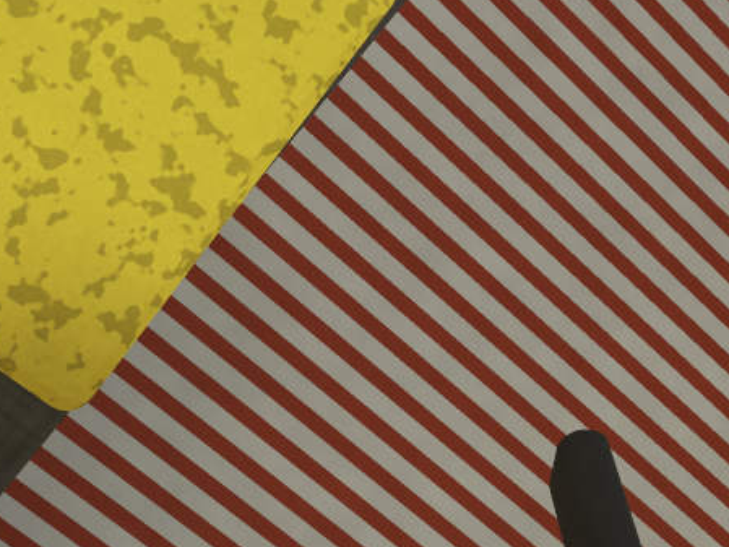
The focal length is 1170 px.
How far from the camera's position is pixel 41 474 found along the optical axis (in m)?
1.066

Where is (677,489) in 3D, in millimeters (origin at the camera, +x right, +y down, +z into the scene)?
(337, 233, 1290)

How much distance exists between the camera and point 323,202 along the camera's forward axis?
3.701 feet

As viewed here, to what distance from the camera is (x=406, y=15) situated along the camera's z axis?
3.728ft

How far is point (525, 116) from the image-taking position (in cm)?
118.8

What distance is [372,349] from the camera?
116.0cm

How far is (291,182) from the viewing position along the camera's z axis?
1.116 meters

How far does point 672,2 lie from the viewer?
1.229 meters

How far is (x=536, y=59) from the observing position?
118.6cm

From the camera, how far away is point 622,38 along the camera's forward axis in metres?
1.214
